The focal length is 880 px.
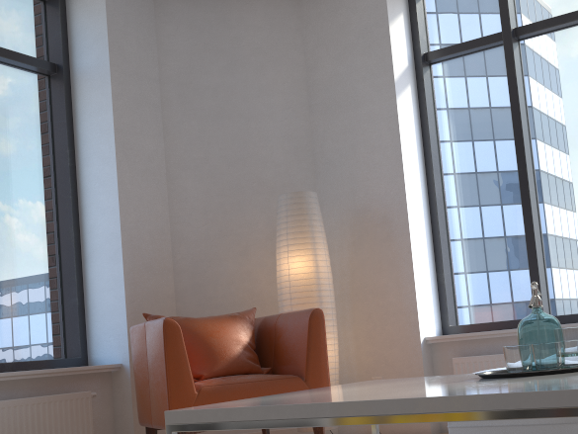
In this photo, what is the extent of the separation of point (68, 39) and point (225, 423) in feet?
13.5

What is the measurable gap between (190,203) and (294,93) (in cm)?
104

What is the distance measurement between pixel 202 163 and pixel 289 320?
151 centimetres

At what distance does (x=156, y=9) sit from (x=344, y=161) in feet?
5.23

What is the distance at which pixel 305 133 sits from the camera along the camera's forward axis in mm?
5946

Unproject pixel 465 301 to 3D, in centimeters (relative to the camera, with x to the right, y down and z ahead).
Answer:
(116, 55, 573)

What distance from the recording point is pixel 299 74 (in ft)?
19.7

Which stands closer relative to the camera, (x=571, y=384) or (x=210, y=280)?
(x=571, y=384)

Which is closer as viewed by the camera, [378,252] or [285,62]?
[378,252]

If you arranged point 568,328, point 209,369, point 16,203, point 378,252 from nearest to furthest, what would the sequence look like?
point 568,328 → point 209,369 → point 16,203 → point 378,252

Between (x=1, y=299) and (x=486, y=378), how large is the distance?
3408 mm

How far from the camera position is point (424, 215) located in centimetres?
571

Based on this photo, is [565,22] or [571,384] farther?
[565,22]

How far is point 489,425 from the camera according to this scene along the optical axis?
3.20 metres

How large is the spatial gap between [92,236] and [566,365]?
11.8 ft

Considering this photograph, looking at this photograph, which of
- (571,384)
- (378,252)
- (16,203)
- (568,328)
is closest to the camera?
(571,384)

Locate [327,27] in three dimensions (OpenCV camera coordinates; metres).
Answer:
(0.26, -1.27, 5.95)

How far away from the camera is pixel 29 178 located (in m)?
5.36

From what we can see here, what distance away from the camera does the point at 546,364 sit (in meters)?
2.33

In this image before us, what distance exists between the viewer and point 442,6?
602cm

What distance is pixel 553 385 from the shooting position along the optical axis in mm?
1822

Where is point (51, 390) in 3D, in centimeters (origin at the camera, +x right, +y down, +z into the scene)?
(-131, 96, 482)

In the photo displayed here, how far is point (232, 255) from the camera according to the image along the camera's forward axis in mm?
5702
